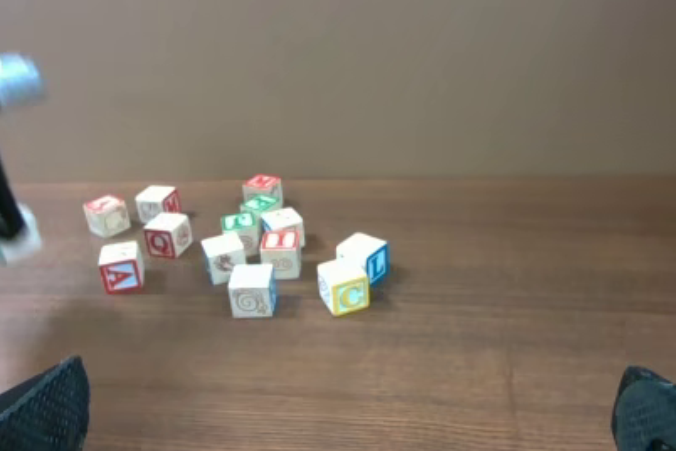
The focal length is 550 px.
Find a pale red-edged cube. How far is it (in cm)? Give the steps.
Position in the image: (167, 233)
Endpoints: (143, 235), (190, 235)
Span in pixels = 190 - 143 = 47 px
Physical span ≈ 4.1 cm
Distance = focal length · physical span / span in pixels = 550 · 4.1 / 47 = 48.0 cm
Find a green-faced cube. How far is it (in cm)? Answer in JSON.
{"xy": [239, 224], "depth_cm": 48.4}
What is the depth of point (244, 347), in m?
0.382
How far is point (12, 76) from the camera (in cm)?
37.3
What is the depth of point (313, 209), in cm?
57.2
